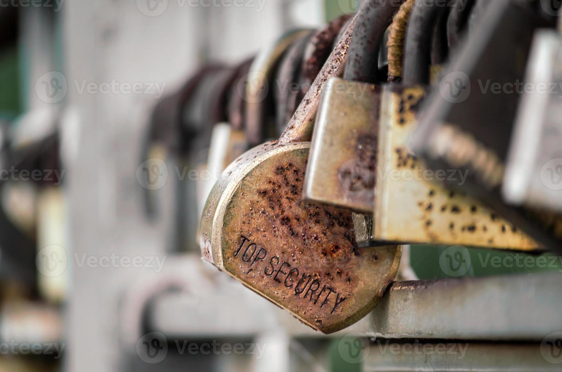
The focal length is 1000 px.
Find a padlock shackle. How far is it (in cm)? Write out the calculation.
Pixel: (313, 93)
Opposite edges: (290, 142), (356, 15)
Size in the image = sqrt((356 - 290)**2 + (142 - 15)**2) = 143 px
Physical size ~ 4.4 cm
Distance from the camera = focal length * physical size / size in the image = 1000 * 4.4 / 143 = 30.8 cm
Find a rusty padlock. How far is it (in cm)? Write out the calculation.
Pixel: (292, 229)
Opposite edges: (266, 144), (329, 333)
Size in the image = sqrt((329 - 266)**2 + (333 - 144)**2) = 199 px
Physical size ~ 5.9 cm
Distance from the camera = focal length * physical size / size in the image = 1000 * 5.9 / 199 = 29.6 cm
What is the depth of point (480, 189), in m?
0.229
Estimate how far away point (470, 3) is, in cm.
27.3
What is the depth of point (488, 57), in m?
0.227
